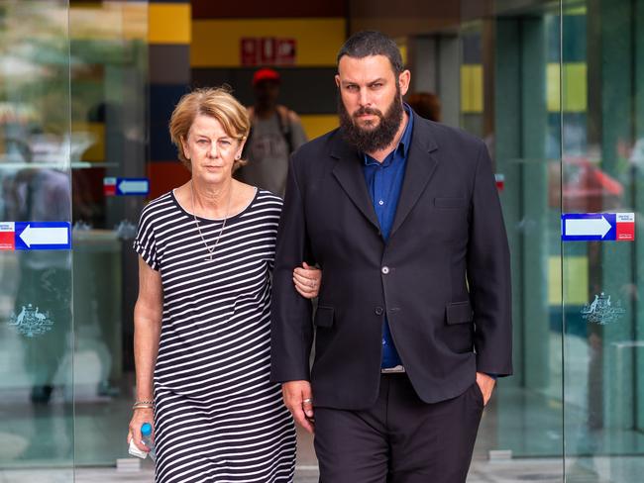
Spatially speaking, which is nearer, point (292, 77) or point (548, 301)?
point (548, 301)

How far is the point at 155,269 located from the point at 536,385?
831 centimetres

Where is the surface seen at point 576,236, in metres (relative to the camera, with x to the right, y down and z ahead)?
(0.98, -0.02, 9.16)

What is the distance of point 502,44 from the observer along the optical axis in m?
14.7

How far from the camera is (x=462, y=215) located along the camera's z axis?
6070 mm

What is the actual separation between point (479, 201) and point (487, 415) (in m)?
7.76

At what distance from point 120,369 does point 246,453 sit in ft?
24.4

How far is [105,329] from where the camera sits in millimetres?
13465

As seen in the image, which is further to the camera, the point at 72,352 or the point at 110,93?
the point at 110,93

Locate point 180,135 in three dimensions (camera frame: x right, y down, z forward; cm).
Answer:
(-38, -29, 644)

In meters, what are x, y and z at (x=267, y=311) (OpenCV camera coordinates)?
(-0.15, 0.19, 6.39)

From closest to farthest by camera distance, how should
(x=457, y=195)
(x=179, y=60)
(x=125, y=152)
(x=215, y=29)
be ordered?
(x=457, y=195)
(x=125, y=152)
(x=179, y=60)
(x=215, y=29)

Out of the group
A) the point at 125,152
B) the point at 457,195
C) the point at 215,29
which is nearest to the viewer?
the point at 457,195

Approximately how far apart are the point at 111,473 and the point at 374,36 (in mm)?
5830

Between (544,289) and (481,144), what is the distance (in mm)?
8528

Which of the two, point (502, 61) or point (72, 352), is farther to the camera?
point (502, 61)

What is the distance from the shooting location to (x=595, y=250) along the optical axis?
9.34 m

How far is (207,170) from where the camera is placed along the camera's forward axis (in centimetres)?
630

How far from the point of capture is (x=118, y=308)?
13465 millimetres

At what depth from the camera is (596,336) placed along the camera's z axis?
9.95m

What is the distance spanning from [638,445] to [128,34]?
542 centimetres

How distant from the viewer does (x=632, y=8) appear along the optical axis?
1003 centimetres

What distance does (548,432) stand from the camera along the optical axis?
41.6ft
